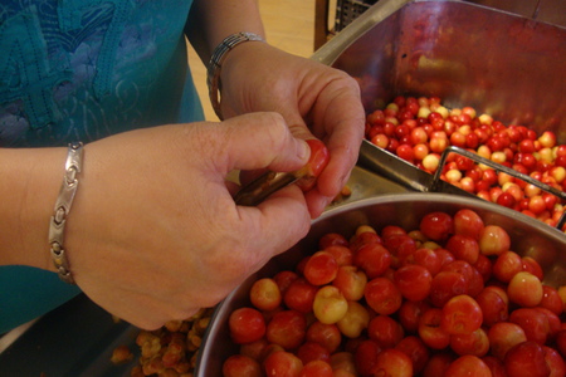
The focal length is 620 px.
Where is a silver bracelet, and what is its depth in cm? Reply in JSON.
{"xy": [64, 211], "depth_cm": 27.4}
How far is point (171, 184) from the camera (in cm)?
28.4
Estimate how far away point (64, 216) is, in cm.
27.5
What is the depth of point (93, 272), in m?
0.292
